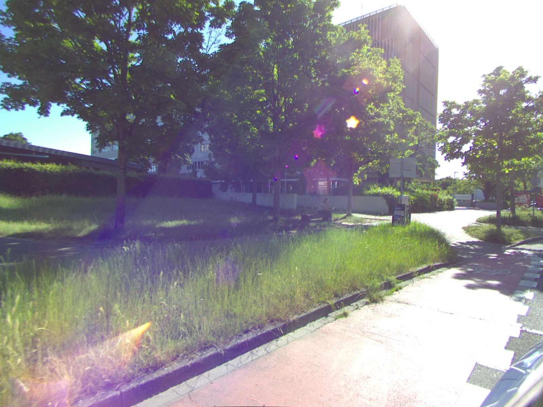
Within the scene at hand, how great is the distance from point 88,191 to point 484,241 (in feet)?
75.4

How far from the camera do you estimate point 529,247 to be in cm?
1164

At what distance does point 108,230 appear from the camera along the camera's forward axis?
9.19 m

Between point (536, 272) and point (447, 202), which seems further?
point (447, 202)

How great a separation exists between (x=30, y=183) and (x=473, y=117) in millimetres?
24627

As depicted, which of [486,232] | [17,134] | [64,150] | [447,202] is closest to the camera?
[486,232]

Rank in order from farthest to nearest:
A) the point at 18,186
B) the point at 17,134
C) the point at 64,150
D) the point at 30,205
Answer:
the point at 17,134
the point at 64,150
the point at 18,186
the point at 30,205

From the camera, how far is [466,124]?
15.9 m

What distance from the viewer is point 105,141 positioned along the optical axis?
10.4m

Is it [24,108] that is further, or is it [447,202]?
[447,202]

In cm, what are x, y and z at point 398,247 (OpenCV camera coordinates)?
(265, 88, 725)

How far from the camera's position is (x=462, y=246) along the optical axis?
1126 cm

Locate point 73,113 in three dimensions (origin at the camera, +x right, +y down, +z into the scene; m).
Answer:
(-5.35, -2.34, 8.77)

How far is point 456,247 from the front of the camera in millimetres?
10999

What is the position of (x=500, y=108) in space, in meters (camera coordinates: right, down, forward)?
(9.68, -3.91, 14.88)

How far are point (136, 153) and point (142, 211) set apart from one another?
254 inches

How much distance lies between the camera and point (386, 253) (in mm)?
6826

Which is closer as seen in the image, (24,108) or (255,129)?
(24,108)

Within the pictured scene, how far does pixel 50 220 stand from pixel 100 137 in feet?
13.7

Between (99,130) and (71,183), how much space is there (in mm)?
14941

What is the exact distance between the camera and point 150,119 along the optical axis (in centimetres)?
772

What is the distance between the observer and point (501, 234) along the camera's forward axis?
12870 mm

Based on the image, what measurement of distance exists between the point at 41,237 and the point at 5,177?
1433cm
